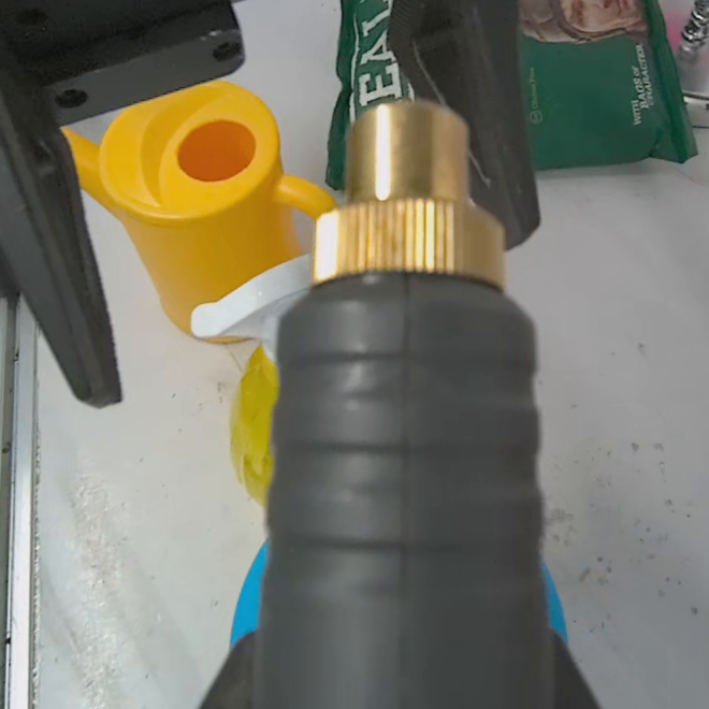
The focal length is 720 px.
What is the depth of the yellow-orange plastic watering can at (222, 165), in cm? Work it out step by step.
Actual size ≈ 9.2 cm
Edges: (127, 231), (277, 127)
Size in the image = sqrt((277 - 127)^2 + (231 - 127)^2) = 183 px
Depth = focal length * actual size / size in the image = 720 * 9.2 / 183 = 36.2 cm
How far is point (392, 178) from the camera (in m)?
0.07
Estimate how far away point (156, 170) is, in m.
0.38
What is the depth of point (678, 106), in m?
0.50
